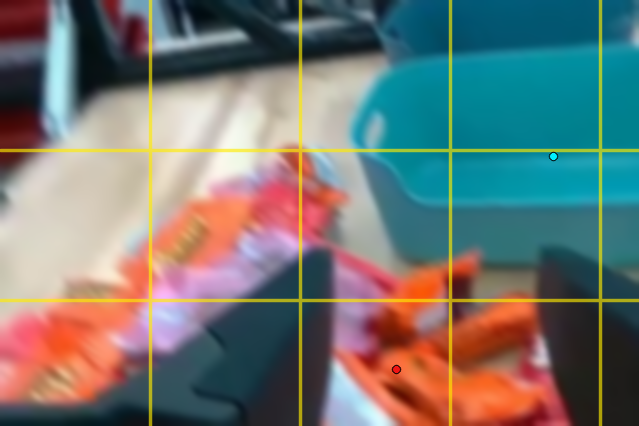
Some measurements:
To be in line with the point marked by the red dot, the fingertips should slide 0.4 cm to the left.
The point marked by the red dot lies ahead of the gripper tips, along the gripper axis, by 12.3 cm.
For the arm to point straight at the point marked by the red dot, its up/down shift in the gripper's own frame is 12.0 cm down.
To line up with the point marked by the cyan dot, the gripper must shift right.
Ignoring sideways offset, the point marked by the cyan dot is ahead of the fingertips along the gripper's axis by 32.2 cm.
